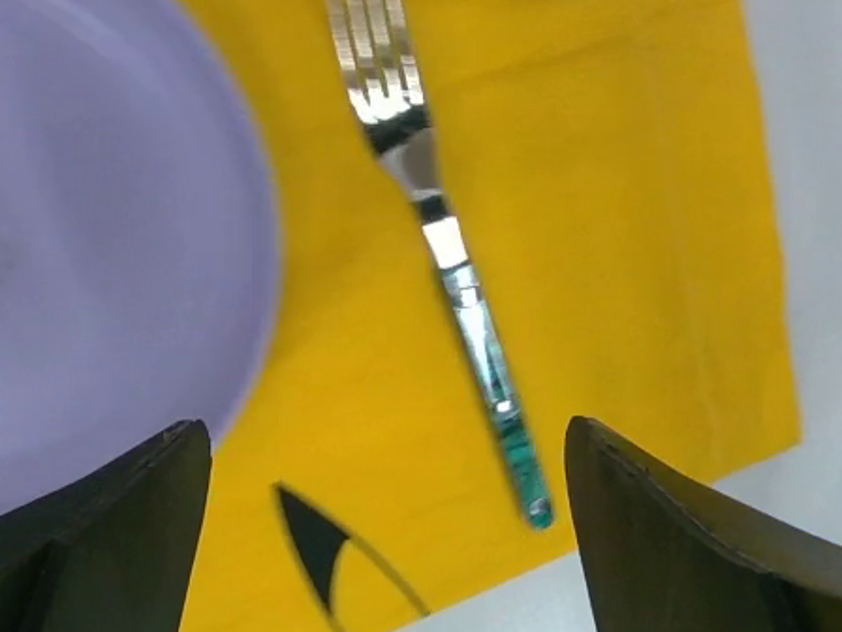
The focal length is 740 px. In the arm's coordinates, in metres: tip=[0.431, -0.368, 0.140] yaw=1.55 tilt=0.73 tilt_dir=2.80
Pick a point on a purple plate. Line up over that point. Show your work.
Purple plate: at (25, 219)
Spot straight below the gripper: (304, 340)
Gap right in the picture ≈ -0.084 m
Gap up in the picture ≈ 0.043 m
Picture right, in the arm's axes = (cos(yaw), sin(yaw)) = (cos(1.55), sin(1.55)) = (0.021, 1.000)
Picture up, in the arm's axes = (-sin(yaw), cos(yaw)) = (-1.000, 0.021)
Move = gap right · picture right + gap up · picture up = -0.084 · (0.021, 1.000) + 0.043 · (-1.000, 0.021) = (-0.045, -0.083) m
New position = tip + move = (0.431, -0.368) + (-0.045, -0.083) = (0.386, -0.451) m
Distance to move = √((-0.045)² + (-0.083)²) = 0.094 m
Already lined up (within 0.02 m)? 0.094 ≥ 0.02, so no
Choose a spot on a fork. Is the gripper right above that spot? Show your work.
Fork: at (367, 25)
Spot straight below the gripper: (304, 340)
Gap right in the picture ≈ 0.023 m
Gap up in the picture ≈ 0.101 m
Picture right, in the arm's axes = (cos(yaw), sin(yaw)) = (cos(1.55), sin(1.55)) = (0.021, 1.000)
Picture up, in the arm's axes = (-sin(yaw), cos(yaw)) = (-1.000, 0.021)
Move = gap right · picture right + gap up · picture up = 0.023 · (0.021, 1.000) + 0.101 · (-1.000, 0.021) = (-0.101, 0.025) m
New position = tip + move = (0.431, -0.368) + (-0.101, 0.025) = (0.330, -0.343) m
Distance to move = √((-0.101)² + 0.025²) = 0.104 m
Lined up (within 0.02 m)? 0.104 ≥ 0.02, so no
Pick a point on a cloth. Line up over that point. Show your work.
Cloth: at (592, 94)
Spot straight below the gripper: (304, 340)
Gap right in the picture ≈ 0.103 m
Gap up in the picture ≈ 0.082 m
Picture right, in the arm's axes = (cos(yaw), sin(yaw)) = (cos(1.55), sin(1.55)) = (0.021, 1.000)
Picture up, in the arm's axes = (-sin(yaw), cos(yaw)) = (-1.000, 0.021)
Move = gap right · picture right + gap up · picture up = 0.103 · (0.021, 1.000) + 0.082 · (-1.000, 0.021) = (-0.080, 0.105) m
New position = tip + move = (0.431, -0.368) + (-0.080, 0.105) = (0.351, -0.263) m
Distance to move = √((-0.080)² + 0.105²) = 0.132 m
Already lined up (within 0.02 m)? 0.132 ≥ 0.02, so no
